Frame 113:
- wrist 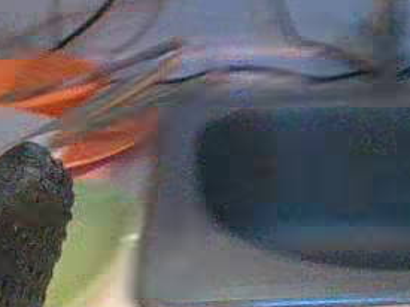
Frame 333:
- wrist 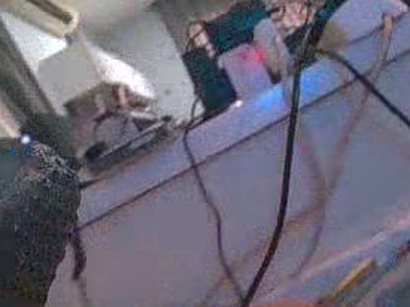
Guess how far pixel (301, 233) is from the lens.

645 millimetres

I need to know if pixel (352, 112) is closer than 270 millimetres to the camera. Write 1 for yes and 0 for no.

0

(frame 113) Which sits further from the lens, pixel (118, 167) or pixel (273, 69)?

pixel (273, 69)

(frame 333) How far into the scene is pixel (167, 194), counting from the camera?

650 millimetres

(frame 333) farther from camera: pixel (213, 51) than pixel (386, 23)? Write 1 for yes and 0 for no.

1

